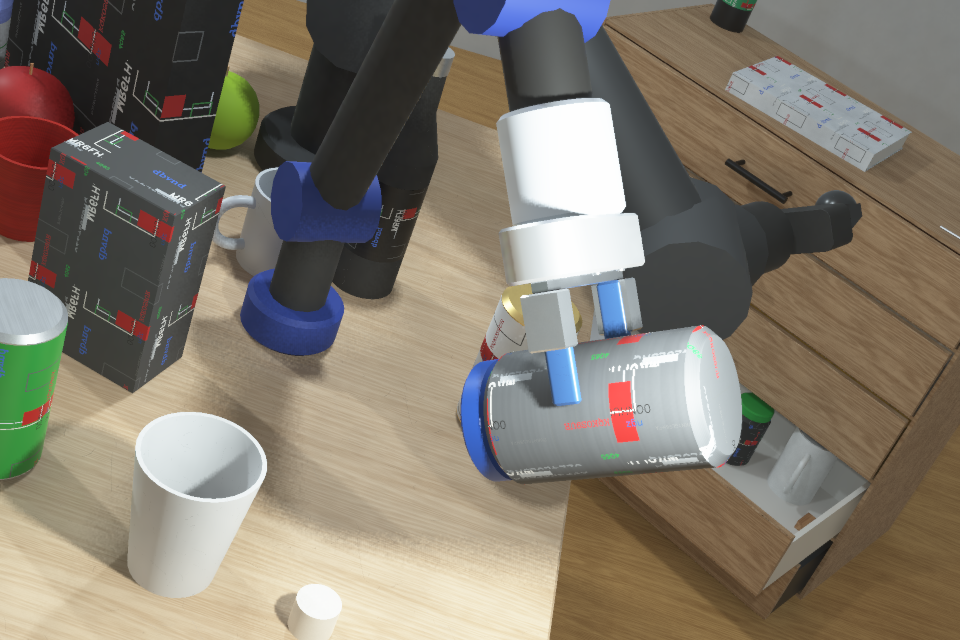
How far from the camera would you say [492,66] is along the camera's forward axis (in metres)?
3.445

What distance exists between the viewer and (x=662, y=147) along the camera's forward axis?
1152 mm

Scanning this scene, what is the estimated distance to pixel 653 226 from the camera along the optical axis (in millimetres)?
1133

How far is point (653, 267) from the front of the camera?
43.57 inches

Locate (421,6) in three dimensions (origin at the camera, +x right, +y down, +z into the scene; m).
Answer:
(-0.038, -0.205, 0.905)

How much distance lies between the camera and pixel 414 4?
0.908m

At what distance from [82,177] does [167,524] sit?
0.266m

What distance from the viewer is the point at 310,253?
1075 mm

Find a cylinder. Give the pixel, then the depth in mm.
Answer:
(314,613), 869 mm

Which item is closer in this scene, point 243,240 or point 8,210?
point 8,210

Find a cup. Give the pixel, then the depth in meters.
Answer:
[23, 179], 1.078 meters

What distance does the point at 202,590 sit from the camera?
0.885 metres

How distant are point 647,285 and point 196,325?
364 millimetres

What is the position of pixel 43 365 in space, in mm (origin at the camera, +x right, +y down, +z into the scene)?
(-272, 28, 861)

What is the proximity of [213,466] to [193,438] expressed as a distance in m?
0.024

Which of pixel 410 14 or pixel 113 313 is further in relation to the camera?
pixel 113 313

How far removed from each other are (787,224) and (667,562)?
39.21 inches

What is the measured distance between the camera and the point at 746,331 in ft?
6.831

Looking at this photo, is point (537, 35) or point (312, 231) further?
point (312, 231)
